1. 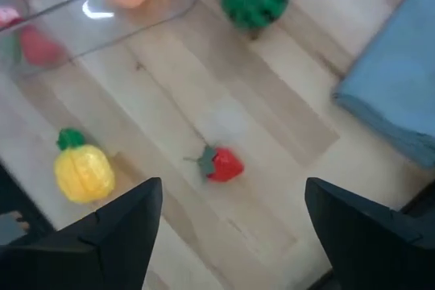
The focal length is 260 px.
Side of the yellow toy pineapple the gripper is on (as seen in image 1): right
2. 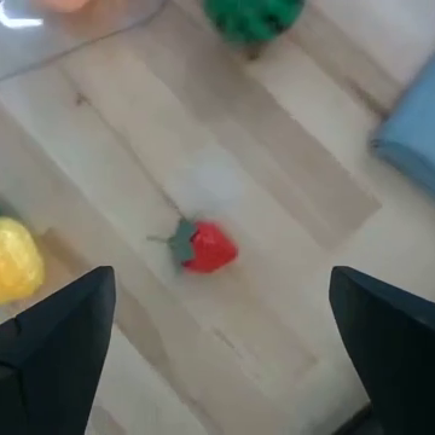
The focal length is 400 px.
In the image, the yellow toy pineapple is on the left.
